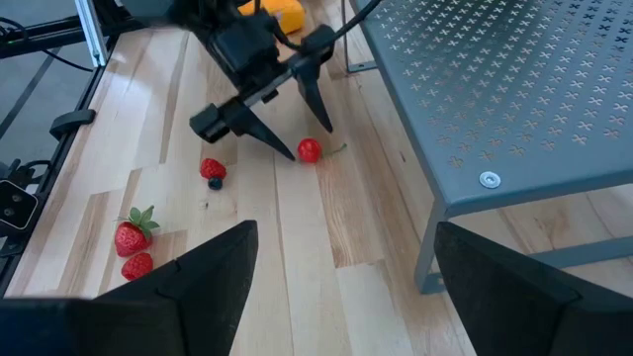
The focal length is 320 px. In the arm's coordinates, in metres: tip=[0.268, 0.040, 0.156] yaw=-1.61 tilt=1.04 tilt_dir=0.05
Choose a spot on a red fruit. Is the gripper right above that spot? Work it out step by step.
Red fruit: at (309, 149)
Spot straight below the gripper: (365, 343)
Gap right in the picture ~ -0.043 m
Gap up in the picture ~ 0.183 m
Picture right, in the arm's axes = (cos(yaw), sin(yaw)) = (cos(-1.61), sin(-1.61)) = (-0.039, -0.999)
Picture up, in the arm's axes = (-sin(yaw), cos(yaw)) = (0.999, -0.039)
Move = gap right * picture right + gap up * picture up = -0.043 * (-0.039, -0.999) + 0.183 * (0.999, -0.039) = (0.184, 0.036) m
Target = tip + move = (0.268, 0.040) + (0.184, 0.036) = (0.452, 0.076) m
Distance to move = sqrt(0.184**2 + 0.036**2) = 0.187 m
Lined up (within 0.02 m)? 0.187 >= 0.02, so no
